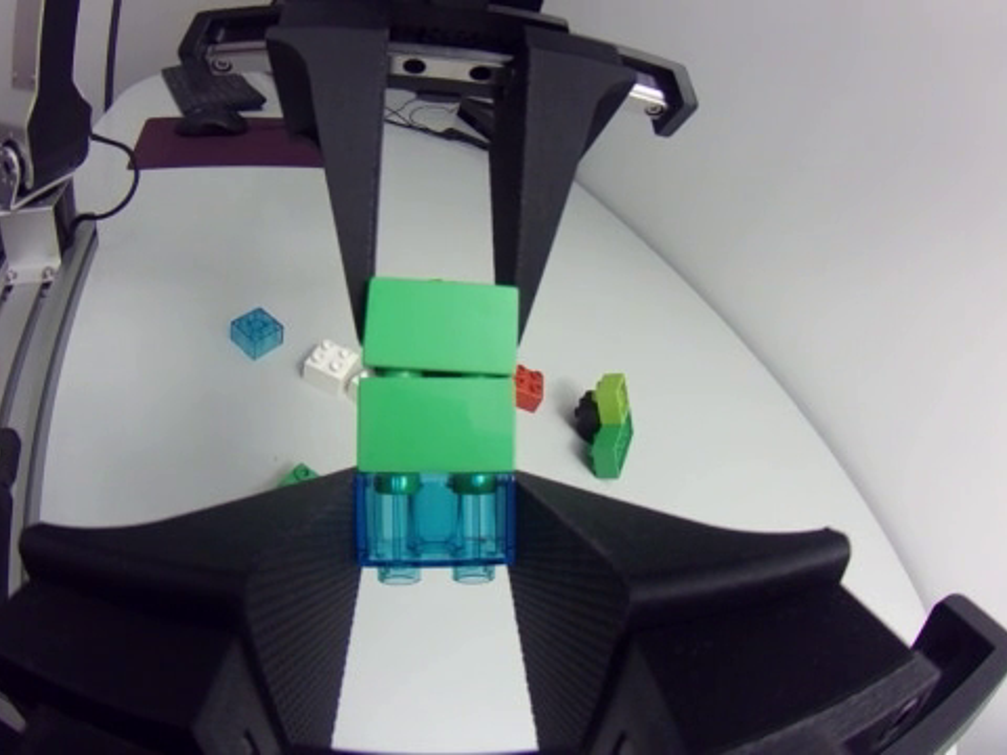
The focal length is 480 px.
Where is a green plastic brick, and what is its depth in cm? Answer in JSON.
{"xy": [441, 328], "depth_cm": 9.5}
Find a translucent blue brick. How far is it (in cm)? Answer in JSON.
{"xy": [435, 521], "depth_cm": 9.2}
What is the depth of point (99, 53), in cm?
166.9
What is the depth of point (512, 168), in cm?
11.4
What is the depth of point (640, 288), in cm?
67.0
